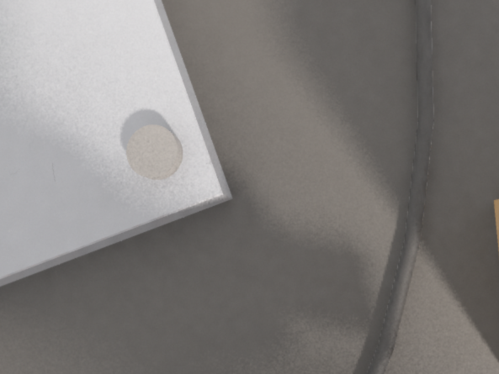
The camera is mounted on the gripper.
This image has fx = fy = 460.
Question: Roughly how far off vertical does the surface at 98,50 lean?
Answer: 90 degrees

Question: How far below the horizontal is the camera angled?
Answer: 80 degrees

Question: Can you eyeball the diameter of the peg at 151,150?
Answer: 0.6 in

